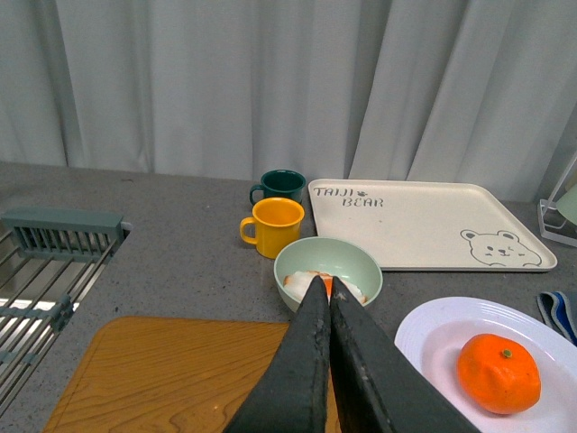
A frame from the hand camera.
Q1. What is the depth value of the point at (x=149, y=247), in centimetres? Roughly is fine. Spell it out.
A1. fifty-six centimetres

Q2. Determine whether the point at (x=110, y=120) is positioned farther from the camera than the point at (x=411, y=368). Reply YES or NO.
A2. YES

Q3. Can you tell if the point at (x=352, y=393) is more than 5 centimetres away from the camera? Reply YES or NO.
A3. YES

